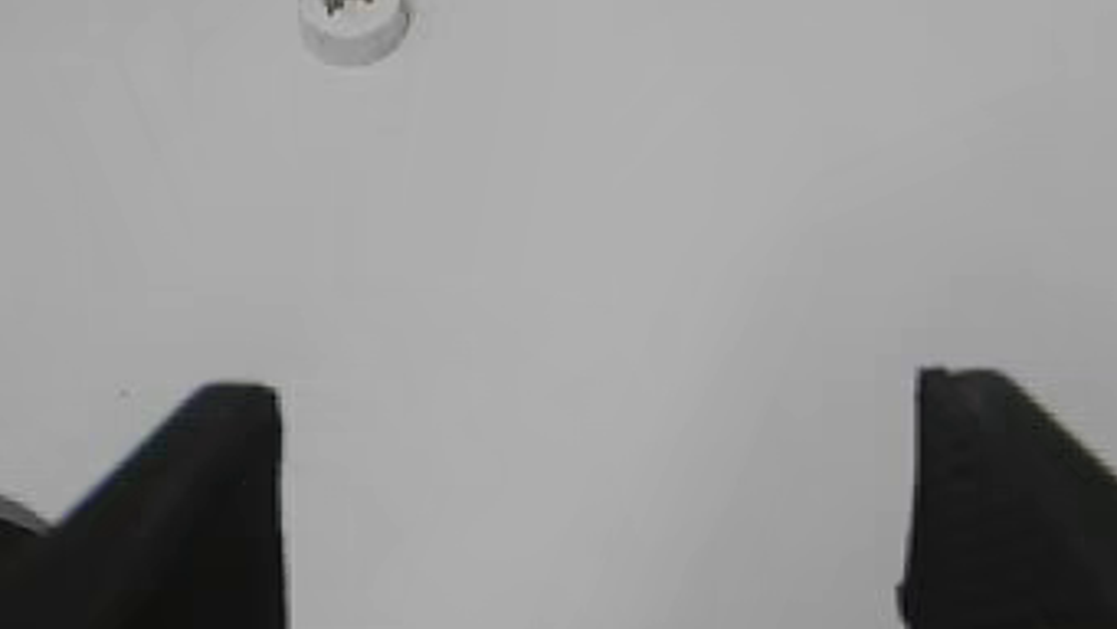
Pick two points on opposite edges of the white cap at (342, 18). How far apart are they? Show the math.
Real size ≈ 2.8 cm
Endpoints: (302, 18), (407, 18)
Apparent size = 407 − 302 = 105 px
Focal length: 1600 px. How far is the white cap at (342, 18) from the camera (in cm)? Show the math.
Depth = focal length × real size ÷ apparent size = 1600 × 2.8 ÷ 105 = 42.7 cm
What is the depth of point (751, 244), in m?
0.407
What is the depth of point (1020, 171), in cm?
42.2
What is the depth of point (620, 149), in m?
0.423
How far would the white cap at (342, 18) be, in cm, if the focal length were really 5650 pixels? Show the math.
Depth = focal length × real size ÷ apparent size = 5650 × 2.8 ÷ 105 = 150.7 cm
